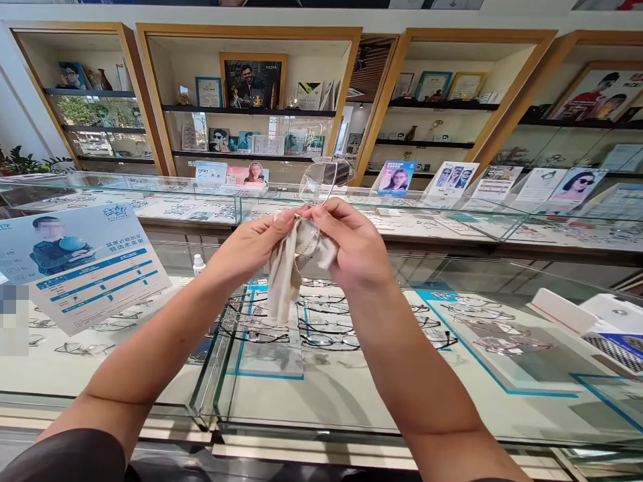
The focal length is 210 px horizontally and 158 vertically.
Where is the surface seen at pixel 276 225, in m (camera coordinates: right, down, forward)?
(-0.048, -0.022, 0.217)

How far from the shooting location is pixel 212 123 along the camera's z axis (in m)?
1.960

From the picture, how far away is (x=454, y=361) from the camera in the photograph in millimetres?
696

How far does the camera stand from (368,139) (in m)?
2.078

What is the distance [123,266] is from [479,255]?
2.258 meters

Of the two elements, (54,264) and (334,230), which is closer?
(334,230)

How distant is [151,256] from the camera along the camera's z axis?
402mm

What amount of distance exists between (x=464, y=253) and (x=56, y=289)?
7.288 ft

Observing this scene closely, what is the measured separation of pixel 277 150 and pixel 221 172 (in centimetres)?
90.0

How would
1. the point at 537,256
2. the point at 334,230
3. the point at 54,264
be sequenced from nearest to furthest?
the point at 334,230 → the point at 54,264 → the point at 537,256

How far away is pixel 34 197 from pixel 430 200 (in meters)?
3.868

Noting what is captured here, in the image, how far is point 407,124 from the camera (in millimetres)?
2318

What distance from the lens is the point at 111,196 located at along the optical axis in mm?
1617

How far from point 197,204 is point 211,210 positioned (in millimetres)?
254

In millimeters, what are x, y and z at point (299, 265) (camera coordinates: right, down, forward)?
(-27, 38, 245)

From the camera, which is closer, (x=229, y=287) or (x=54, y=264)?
(x=229, y=287)

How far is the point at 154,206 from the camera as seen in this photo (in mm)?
1445

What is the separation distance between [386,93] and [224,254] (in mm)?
2295

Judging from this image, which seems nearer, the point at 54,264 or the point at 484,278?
the point at 54,264

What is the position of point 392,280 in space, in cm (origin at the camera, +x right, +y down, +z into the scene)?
(6.5, 5.1, 22.4)

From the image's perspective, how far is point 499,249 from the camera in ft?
6.573

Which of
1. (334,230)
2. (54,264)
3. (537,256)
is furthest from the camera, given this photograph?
(537,256)

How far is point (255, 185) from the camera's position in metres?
1.532
